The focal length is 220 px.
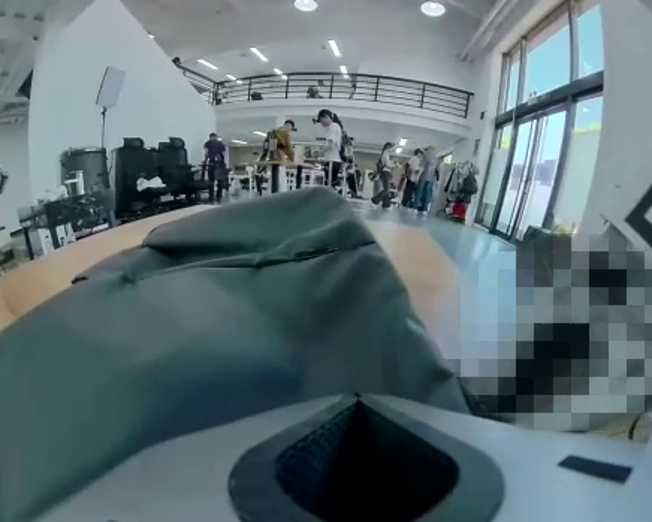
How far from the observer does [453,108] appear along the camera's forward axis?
191.07 inches

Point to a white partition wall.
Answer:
(65,105)

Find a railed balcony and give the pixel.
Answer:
(343, 86)

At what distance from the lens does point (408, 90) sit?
497.3 centimetres

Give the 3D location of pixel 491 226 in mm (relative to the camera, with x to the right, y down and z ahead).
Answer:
(3388, -785, 3929)

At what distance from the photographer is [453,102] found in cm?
479.6

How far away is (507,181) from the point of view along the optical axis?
3.50 meters

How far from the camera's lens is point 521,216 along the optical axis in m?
3.02

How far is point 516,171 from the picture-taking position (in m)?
3.24

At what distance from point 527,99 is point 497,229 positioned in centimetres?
268.2

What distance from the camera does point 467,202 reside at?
15.233 ft

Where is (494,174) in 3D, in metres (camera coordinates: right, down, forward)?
(3.681, -2.043, 4.091)

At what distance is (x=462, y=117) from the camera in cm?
487.8
